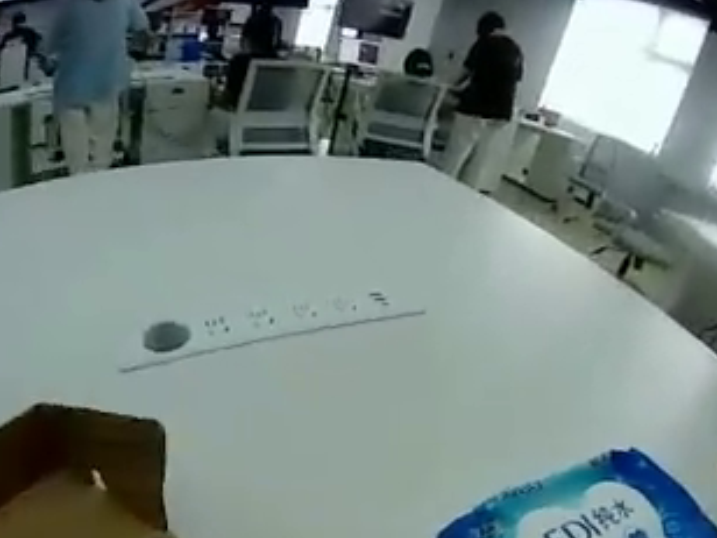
> Camera-wise, the point at <645, 50> or the point at <429, 469>, which is closer?
The point at <429, 469>
> Between the point at <189, 464> and the point at <392, 52>, which is further from where the shot was taken?
The point at <392, 52>
> I'd like the distance from the camera to the point at <687, 96>.
3.50m
> What's the distance to the point at <599, 390> from the camera position?
0.43m
> What distance is there between the point at <429, 469> and the point at <599, 390>?
0.23m
